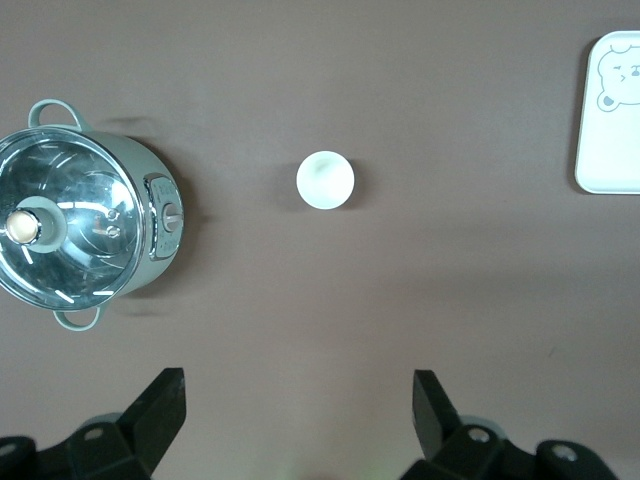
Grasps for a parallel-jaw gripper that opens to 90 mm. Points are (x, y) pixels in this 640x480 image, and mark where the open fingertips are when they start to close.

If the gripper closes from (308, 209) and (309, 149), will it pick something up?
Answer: Yes

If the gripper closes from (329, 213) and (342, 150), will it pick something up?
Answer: Yes

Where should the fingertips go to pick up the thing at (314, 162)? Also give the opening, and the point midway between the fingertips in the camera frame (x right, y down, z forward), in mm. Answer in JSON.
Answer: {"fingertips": [[325, 211], [328, 148]], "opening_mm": 90, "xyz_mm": [6, -92, 555]}

